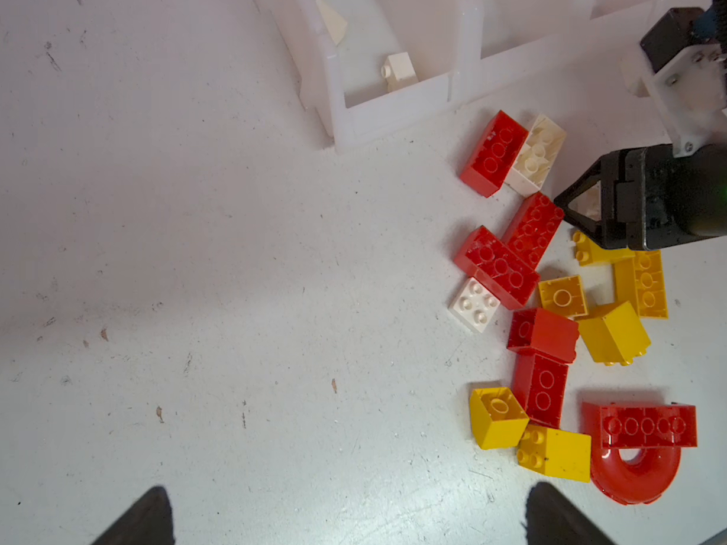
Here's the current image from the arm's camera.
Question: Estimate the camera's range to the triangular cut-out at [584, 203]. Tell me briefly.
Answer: Seen from the camera, the triangular cut-out at [584, 203] lies at a depth of 35.3 cm.

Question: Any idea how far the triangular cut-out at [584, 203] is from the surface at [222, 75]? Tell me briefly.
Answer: Going straight from the triangular cut-out at [584, 203] to the surface at [222, 75] covers 32.0 cm.

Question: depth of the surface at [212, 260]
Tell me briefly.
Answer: The estimated depth of the surface at [212, 260] from the camera is 29.4 cm.

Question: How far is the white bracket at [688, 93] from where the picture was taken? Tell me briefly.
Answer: The range from the camera to the white bracket at [688, 93] is 29.3 cm.

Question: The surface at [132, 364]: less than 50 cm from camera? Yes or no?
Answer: yes

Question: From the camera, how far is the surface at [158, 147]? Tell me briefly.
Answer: In this image, the depth of the surface at [158, 147] is roughly 30.1 cm.

